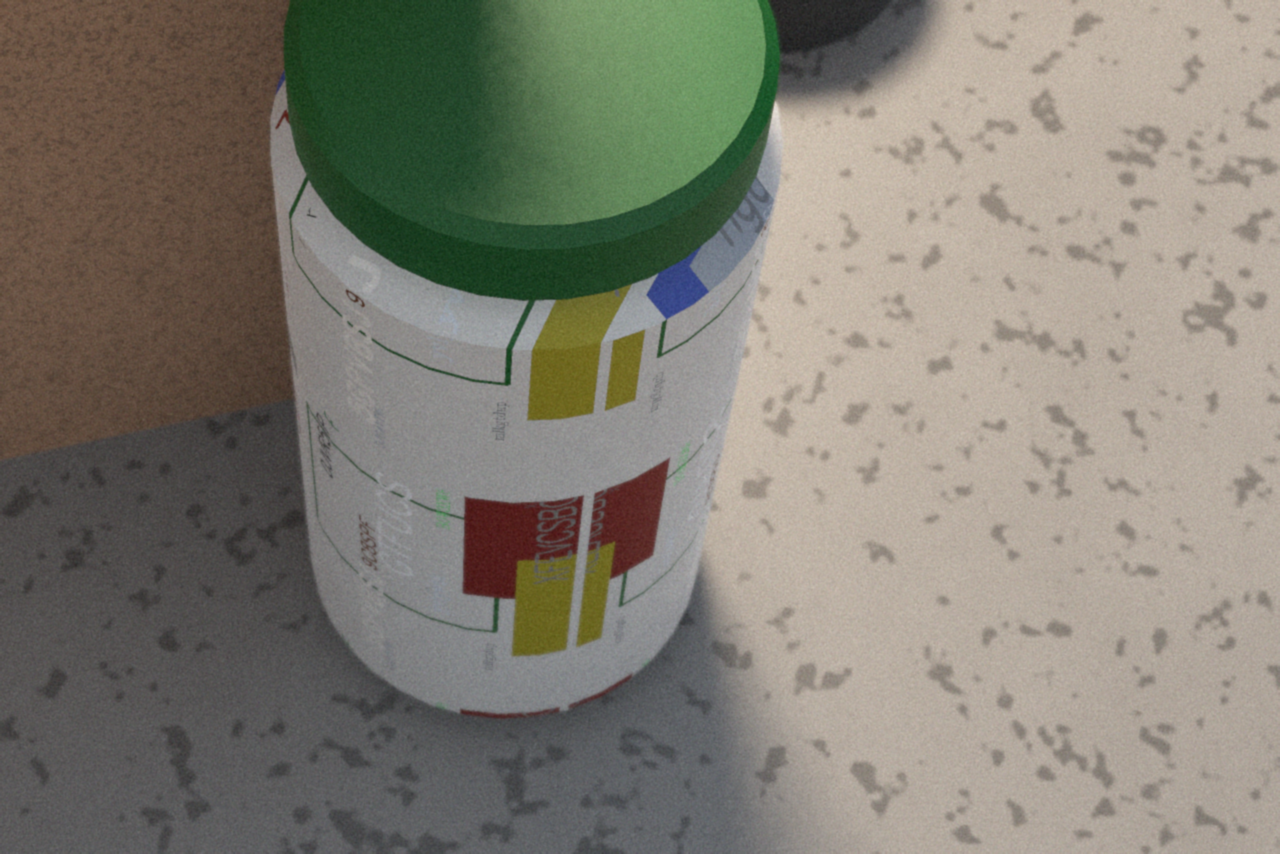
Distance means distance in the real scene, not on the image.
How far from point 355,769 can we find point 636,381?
115 millimetres

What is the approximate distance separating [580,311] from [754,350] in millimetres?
148

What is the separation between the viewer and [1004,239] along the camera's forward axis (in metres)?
0.45

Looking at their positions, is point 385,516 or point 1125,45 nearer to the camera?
point 385,516

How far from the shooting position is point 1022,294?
0.45m

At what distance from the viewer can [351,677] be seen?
399mm

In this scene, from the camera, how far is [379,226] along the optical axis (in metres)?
0.28

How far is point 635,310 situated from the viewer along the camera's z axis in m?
0.29

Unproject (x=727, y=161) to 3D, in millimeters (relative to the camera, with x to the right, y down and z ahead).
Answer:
(10, -31, 284)

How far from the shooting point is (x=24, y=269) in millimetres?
369

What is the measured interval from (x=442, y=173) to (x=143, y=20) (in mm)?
71

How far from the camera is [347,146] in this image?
11.04 inches

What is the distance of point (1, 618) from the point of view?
400mm

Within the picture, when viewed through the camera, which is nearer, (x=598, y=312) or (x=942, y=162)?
(x=598, y=312)

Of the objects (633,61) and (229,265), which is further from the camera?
(229,265)

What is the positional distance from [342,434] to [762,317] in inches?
5.07

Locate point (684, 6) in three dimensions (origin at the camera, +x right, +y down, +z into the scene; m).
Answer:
(0.005, -0.052, 0.294)
